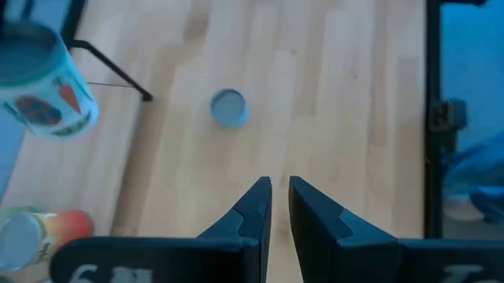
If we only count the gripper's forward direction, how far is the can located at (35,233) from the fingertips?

16.4 centimetres along the approach axis.

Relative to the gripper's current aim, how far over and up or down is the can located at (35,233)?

28.7 centimetres to the left and 16.0 centimetres down, then it's aligned.

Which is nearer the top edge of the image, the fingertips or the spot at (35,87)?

The spot at (35,87) is nearer the top of the image than the fingertips.

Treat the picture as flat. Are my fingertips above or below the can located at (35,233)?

In the picture, the fingertips are above the can located at (35,233).

